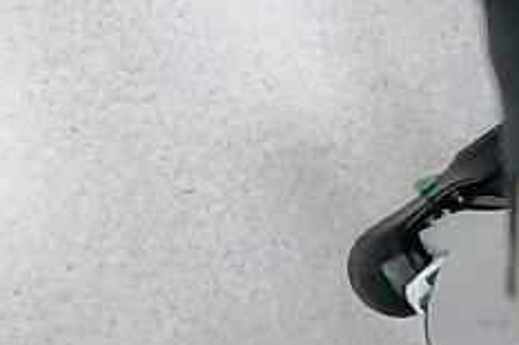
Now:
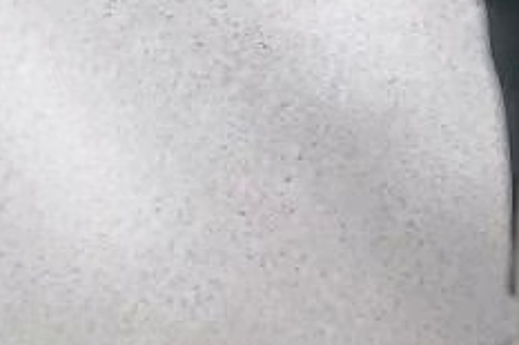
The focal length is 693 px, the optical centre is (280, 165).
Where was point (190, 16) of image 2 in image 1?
[8, 86]
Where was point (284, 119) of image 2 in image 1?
[78, 207]
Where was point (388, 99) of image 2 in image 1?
[181, 208]
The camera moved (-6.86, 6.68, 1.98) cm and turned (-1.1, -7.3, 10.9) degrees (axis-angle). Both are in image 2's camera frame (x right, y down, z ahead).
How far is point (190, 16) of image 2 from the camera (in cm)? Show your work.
Match in image 1: (8, 86)
Lens distortion: small
Without the rotation = (8, 86) rotated by (1.1, 7.3, -10.9) degrees = (94, 119)
Shift in y = 119 − 16 = 103 px
Pixels from centre = 119 − 165 = -46 px
Depth = (focal length × move down − pixels from centre × move ahead) / shift = (693 × 6.68 − (-46) × 1.98) / 103 = (4629.24 − (-91.08)) / 103 = 4720.32 / 103 = 45.8 cm
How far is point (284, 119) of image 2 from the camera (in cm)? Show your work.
Match in image 1: (78, 207)
Lens distortion: small
Without the rotation = (78, 207) rotated by (1.1, 7.3, -10.9) degrees = (180, 221)
Shift in x = 180 − 284 = -104 px
Pixels from centre = 180 − 280 = -100 px
Depth = (focal length × move right − pixels from centre × move ahead) / shift = (693 × (-6.86) − (-100) × 1.98) / (-104) = (-4753.98 − (-198)) / (-104) = -4555.98 / (-104) = 43.8 cm
